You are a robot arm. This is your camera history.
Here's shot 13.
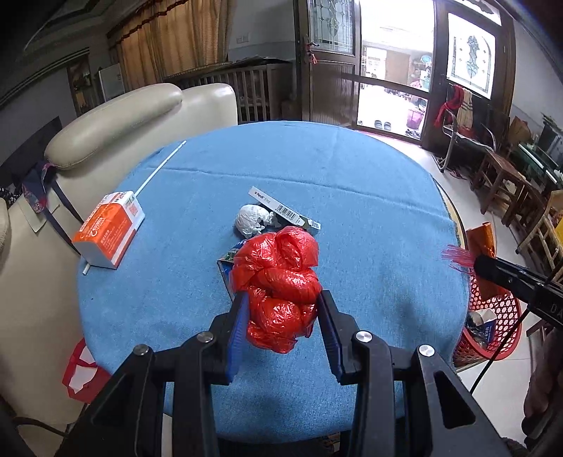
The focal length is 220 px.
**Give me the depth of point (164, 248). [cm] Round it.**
~31 cm

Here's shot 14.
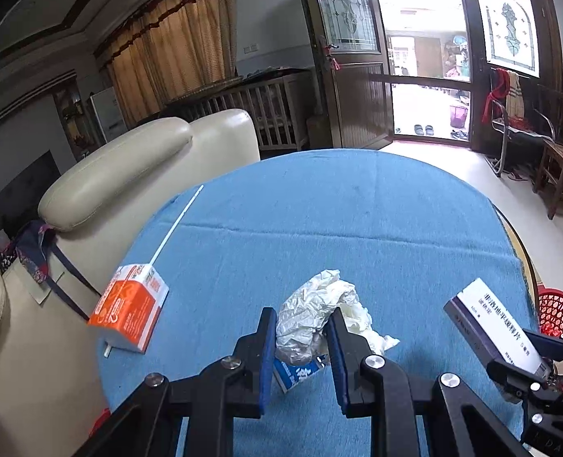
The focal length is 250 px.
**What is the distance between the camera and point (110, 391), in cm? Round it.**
~26 cm

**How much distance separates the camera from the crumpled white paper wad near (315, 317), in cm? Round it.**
~11 cm

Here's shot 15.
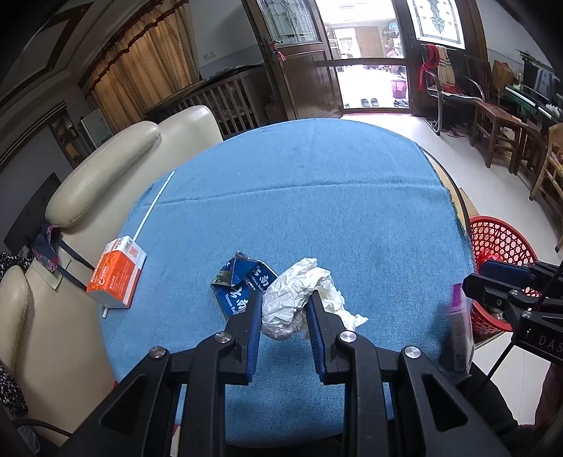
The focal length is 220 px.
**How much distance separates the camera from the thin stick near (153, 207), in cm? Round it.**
~56 cm

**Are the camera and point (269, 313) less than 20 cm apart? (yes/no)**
Yes

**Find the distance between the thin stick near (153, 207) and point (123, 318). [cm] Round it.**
~36 cm

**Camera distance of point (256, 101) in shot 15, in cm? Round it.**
~183 cm

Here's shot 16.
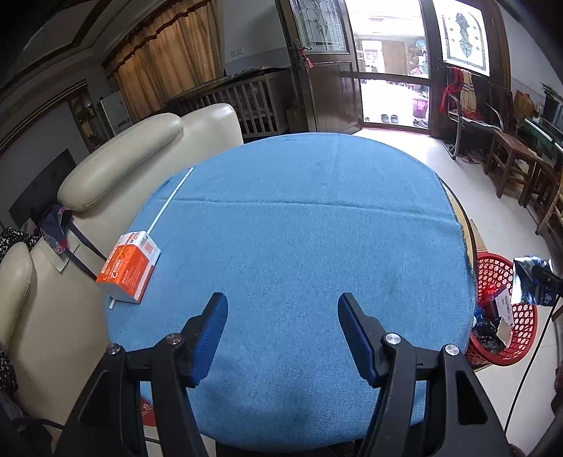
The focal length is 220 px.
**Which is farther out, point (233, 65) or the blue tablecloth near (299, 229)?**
Point (233, 65)

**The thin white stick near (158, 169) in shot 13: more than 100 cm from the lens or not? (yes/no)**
No

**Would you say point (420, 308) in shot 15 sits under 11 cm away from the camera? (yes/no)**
No

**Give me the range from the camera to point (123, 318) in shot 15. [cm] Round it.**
~31 cm

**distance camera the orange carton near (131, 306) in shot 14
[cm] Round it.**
~31 cm

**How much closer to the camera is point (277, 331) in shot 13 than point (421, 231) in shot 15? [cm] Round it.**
16 cm

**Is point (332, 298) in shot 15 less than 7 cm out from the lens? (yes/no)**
No

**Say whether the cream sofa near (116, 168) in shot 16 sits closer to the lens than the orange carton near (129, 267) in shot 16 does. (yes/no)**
No

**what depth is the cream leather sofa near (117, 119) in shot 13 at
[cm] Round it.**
~40 cm

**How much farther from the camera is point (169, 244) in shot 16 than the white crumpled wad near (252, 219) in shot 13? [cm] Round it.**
14 cm

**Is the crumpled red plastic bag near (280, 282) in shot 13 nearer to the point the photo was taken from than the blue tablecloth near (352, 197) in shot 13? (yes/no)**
Yes

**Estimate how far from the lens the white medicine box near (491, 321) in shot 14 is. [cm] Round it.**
~14 cm

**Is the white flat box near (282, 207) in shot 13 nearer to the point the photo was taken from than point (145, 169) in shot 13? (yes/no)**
Yes

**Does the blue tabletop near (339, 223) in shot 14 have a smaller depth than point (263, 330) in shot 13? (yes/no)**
No

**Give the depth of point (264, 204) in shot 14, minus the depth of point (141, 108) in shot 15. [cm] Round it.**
-193 cm

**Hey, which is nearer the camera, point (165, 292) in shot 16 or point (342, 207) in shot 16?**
Point (165, 292) in shot 16

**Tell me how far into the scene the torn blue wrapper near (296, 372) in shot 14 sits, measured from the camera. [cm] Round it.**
~25 cm

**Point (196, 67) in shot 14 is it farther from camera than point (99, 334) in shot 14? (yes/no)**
Yes

